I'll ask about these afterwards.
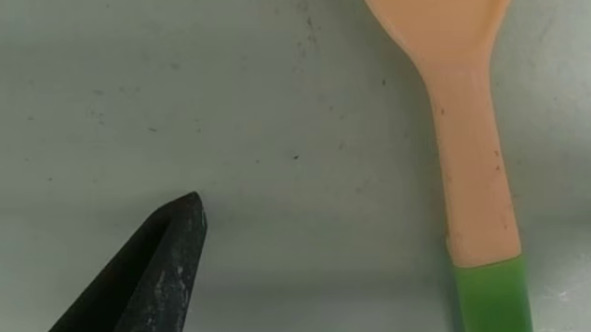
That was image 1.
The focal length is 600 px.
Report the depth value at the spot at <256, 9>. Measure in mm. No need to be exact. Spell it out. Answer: One hundred twenty millimetres
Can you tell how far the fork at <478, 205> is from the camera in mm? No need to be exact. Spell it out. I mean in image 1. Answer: One hundred eleven millimetres
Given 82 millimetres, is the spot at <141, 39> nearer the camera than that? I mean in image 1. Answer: No
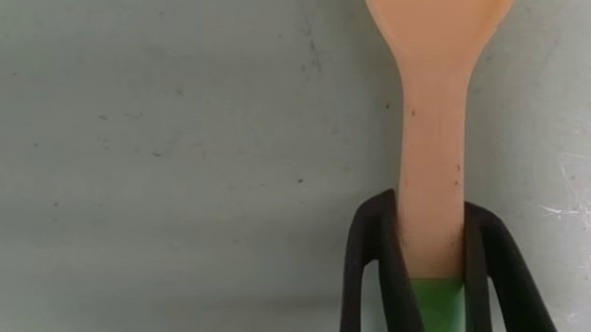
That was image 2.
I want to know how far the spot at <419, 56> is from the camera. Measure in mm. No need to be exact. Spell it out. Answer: One hundred thirty-one millimetres
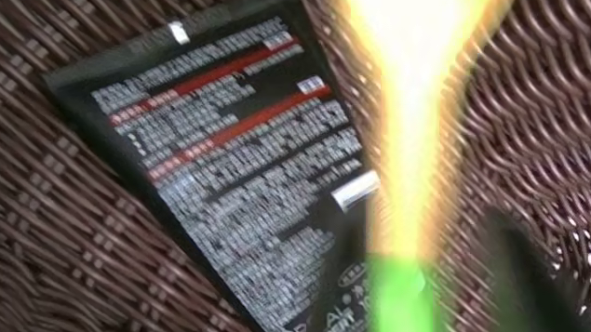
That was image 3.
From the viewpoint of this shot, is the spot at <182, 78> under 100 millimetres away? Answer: No
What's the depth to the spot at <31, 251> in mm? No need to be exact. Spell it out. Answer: One hundred seventy-one millimetres
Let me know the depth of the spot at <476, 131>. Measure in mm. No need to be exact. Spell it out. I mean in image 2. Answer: One hundred nineteen millimetres
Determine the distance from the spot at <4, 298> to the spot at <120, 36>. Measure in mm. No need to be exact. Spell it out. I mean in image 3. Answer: Seventy-six millimetres
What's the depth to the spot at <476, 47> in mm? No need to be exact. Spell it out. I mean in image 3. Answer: One hundred ninety-eight millimetres
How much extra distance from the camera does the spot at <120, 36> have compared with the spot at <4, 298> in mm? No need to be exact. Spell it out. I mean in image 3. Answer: Twenty-seven millimetres
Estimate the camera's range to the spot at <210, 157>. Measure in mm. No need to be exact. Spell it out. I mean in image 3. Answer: One hundred sixty-five millimetres
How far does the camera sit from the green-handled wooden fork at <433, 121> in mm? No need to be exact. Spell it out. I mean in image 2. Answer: One hundred thirty-four millimetres
